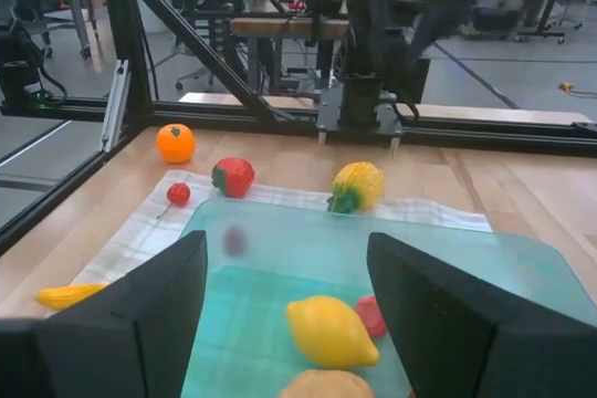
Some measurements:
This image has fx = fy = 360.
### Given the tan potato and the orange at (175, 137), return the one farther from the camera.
The orange

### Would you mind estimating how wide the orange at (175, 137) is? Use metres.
0.051m

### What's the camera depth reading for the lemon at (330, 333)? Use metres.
0.225m

